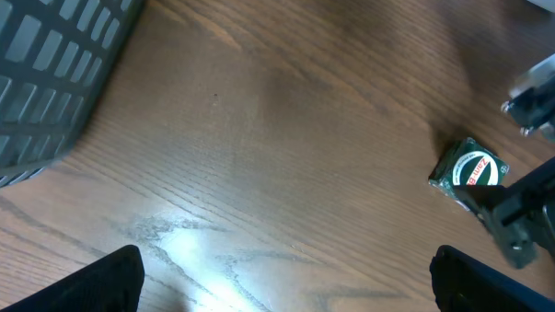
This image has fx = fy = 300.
depth of pixel column 506, row 166: 326 millimetres
distance camera to pixel column 344, row 280: 338 millimetres
pixel column 208, row 266 depth (from camera): 321 millimetres
measured distance pixel column 5, row 146 to pixel column 85, row 258: 161 millimetres
estimated depth of pixel column 5, row 146: 194 millimetres
pixel column 340, row 302 distance to camera: 338 millimetres
point-to-point distance pixel column 340, row 302–pixel column 344, row 280: 26 millimetres
